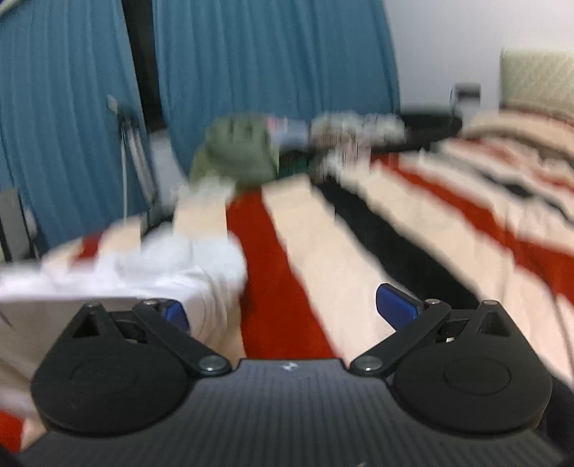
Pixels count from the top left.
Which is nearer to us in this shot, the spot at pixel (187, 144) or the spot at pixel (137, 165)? spot at pixel (137, 165)
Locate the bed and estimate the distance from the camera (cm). (358, 259), 39 centimetres
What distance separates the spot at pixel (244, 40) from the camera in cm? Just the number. 134
